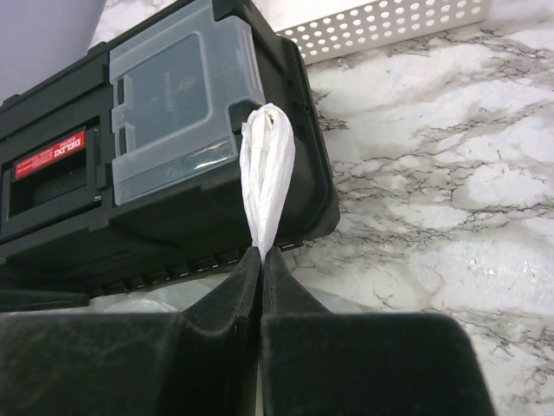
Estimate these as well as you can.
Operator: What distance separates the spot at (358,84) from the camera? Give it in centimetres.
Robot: 41.4 centimeters
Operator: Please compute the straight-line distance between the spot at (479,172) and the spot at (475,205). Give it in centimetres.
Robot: 3.5 centimeters
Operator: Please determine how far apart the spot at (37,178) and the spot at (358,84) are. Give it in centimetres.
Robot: 35.5 centimeters
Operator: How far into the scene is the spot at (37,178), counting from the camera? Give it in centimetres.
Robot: 29.8 centimeters
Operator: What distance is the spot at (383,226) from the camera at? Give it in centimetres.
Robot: 36.7 centimeters
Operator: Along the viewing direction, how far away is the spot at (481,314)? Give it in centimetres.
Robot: 31.5 centimeters
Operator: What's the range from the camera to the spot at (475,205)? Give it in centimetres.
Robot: 33.6 centimeters
